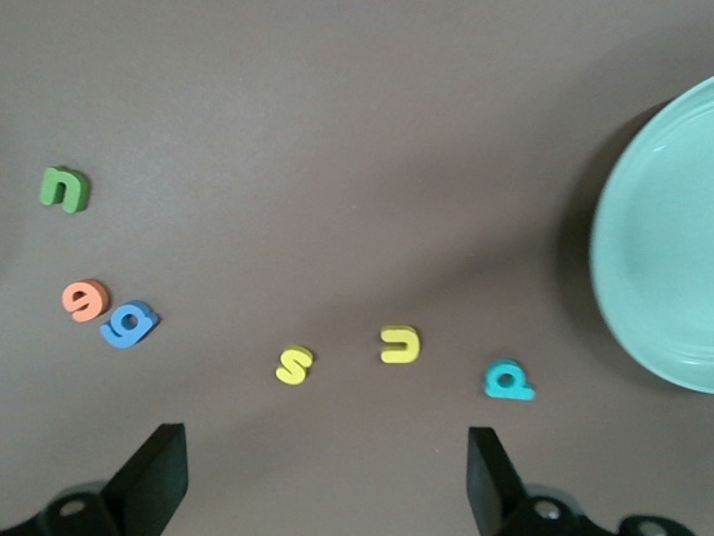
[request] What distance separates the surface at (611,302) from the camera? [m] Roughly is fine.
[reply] 0.30
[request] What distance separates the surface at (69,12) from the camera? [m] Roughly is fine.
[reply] 0.29
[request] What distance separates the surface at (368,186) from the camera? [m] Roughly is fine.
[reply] 0.31
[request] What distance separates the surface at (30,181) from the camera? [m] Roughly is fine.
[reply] 0.31
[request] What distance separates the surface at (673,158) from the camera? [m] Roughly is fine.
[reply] 0.29
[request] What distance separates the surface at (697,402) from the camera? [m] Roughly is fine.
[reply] 0.34
